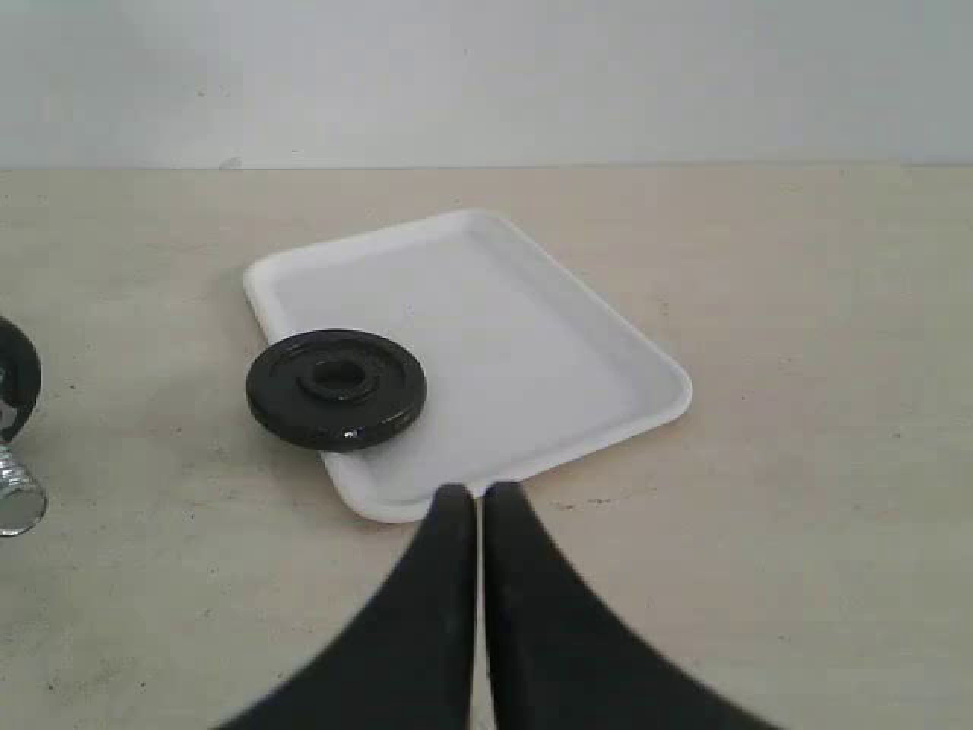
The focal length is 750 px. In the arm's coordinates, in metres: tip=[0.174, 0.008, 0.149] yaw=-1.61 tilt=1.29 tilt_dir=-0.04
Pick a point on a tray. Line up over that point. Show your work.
Tray: at (517, 326)
Where the gripper would land: below the image
Gap right in the image ≈ 0.025 m
Gap up in the image ≈ 0.303 m
Image right, in the arm's axes = (cos(yaw), sin(yaw)) = (cos(-1.61), sin(-1.61)) = (-0.039, -0.999)
Image up, in the arm's axes = (-sin(yaw), cos(yaw)) = (0.999, -0.039)
Move = gap right × image right + gap up × image up = 0.025 × (-0.039, -0.999) + 0.303 × (0.999, -0.039) = (0.302, -0.037) m
Goal = tip + move = (0.174, 0.008) + (0.302, -0.037) = (0.476, -0.029) m
Length of the move = √(0.302² + (-0.037)²) = 0.304 m
Lined up already (within 0.02 m)? 0.304 ≥ 0.02, so no
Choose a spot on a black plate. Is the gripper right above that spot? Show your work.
Black plate: at (368, 408)
Where the gripper would land: below the image
Gap right in the image ≈ -0.055 m
Gap up in the image ≈ 0.203 m
Image right, in the arm's axes = (cos(yaw), sin(yaw)) = (cos(-1.61), sin(-1.61)) = (-0.039, -0.999)
Image up, in the arm's axes = (-sin(yaw), cos(yaw)) = (0.999, -0.039)
Move = gap right × image right + gap up × image up = -0.055 × (-0.039, -0.999) + 0.203 × (0.999, -0.039) = (0.205, 0.047) m
Goal = tip + move = (0.174, 0.008) + (0.205, 0.047) = (0.379, 0.055) m
Length of the move = √(0.205² + 0.047²) = 0.210 m
Lined up (within 0.02 m)? 0.210 ≥ 0.02, so no
